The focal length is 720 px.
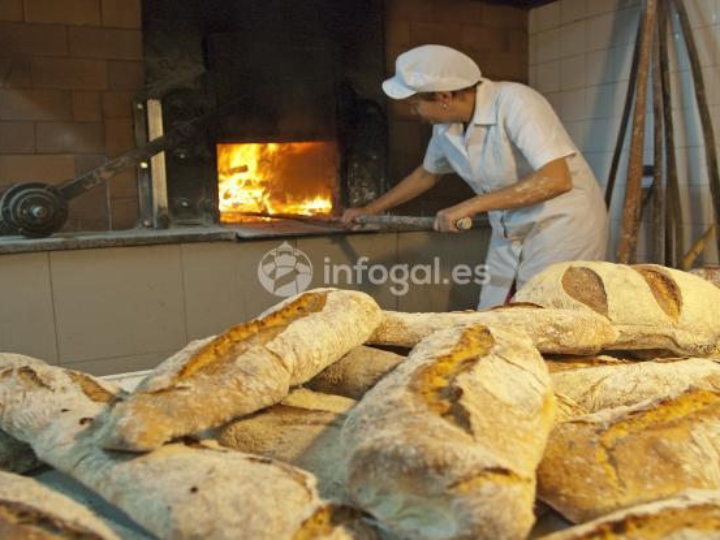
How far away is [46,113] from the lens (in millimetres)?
3472

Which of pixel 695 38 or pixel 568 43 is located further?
pixel 568 43

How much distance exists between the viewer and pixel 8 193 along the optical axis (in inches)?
128

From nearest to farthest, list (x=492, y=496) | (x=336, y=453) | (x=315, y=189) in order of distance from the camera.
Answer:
(x=492, y=496) < (x=336, y=453) < (x=315, y=189)

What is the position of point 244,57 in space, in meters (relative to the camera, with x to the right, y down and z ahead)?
(-0.61, -1.11, 3.79)

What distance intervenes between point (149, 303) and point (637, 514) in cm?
281

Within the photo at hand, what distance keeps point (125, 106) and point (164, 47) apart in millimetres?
354

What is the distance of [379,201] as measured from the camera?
3559 millimetres

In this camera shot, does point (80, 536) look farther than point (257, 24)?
No

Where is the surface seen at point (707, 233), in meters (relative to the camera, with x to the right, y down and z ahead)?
(1.61, -0.17, 3.30)

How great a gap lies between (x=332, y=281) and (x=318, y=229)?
0.29 m

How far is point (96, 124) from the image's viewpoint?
3.57 m

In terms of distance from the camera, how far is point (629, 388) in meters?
1.24

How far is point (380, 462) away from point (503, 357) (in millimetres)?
368

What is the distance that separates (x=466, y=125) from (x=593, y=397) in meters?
2.01

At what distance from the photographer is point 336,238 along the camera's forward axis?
11.6 feet

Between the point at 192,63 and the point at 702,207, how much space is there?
2640 millimetres

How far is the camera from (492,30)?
4.38 m

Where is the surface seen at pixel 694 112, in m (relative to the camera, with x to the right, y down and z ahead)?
(1.62, -0.76, 3.45)

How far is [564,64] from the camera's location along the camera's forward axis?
425 centimetres

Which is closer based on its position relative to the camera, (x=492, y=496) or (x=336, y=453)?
(x=492, y=496)

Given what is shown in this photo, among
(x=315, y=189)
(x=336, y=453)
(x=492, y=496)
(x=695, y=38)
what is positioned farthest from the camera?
(x=315, y=189)

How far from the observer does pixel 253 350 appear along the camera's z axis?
117cm
